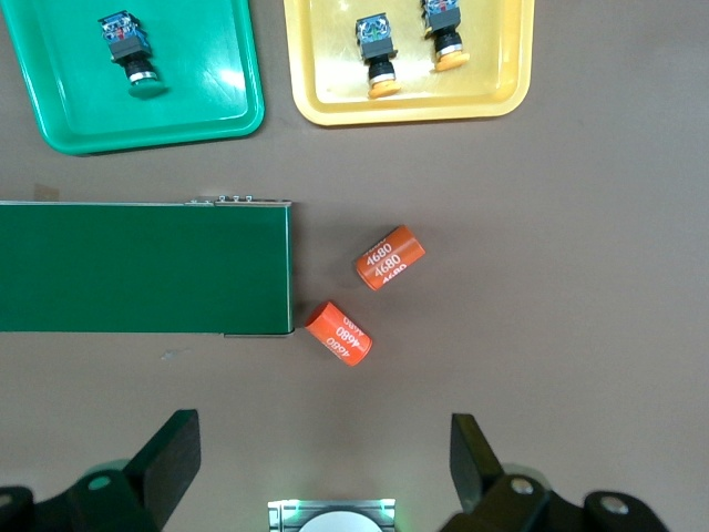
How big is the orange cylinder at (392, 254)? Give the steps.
Physical span: about 7.9 cm
Edges: (362, 277), (414, 238)
Span in the image = sqrt((414 - 362)^2 + (277 - 238)^2) = 65 px
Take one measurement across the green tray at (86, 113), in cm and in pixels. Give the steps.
Physical span: about 25.2 cm
Edges: (24, 77), (258, 77)
Span in the image = 258 - 24 = 234 px
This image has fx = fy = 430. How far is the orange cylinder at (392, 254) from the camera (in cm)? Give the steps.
Depth = focal length * physical span / span in the image = 430 * 7.9 / 65 = 52.3 cm
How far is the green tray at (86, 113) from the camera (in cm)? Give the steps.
Depth = focal length * physical span / span in the image = 430 * 25.2 / 234 = 46.3 cm
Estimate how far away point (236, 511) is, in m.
0.662
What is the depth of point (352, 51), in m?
0.486
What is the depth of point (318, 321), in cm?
53.8
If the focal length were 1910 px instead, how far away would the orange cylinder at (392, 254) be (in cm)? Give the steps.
Depth = focal length * physical span / span in the image = 1910 * 7.9 / 65 = 232.1 cm
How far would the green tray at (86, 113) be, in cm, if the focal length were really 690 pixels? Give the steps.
Depth = focal length * physical span / span in the image = 690 * 25.2 / 234 = 74.3 cm
